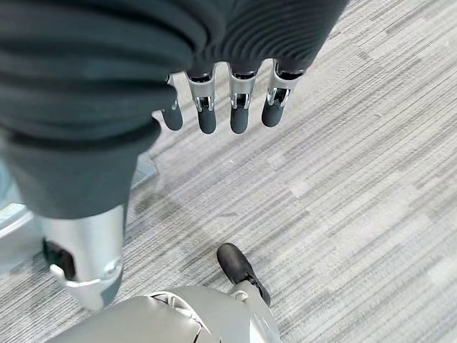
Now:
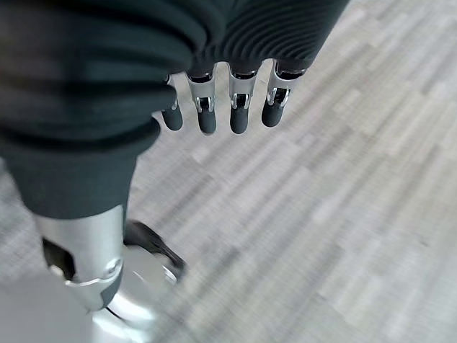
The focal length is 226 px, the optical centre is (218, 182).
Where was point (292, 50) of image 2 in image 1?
on the gripper
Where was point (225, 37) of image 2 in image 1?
on the gripper
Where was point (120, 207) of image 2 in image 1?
on the gripper
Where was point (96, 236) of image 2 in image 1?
on the gripper
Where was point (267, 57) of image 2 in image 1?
on the gripper
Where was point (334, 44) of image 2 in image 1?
out of view
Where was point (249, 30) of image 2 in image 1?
on the gripper
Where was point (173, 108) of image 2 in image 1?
on the gripper
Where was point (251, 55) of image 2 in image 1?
on the gripper
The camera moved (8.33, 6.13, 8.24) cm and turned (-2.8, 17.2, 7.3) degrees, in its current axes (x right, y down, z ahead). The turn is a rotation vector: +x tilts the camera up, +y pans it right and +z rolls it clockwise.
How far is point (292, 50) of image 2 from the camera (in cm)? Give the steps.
Match in image 1: it moves with the camera, so can't triangulate
Estimated depth ≈ 7.1 cm
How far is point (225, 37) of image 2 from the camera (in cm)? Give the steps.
Match in image 1: it moves with the camera, so can't triangulate
Estimated depth ≈ 6.3 cm
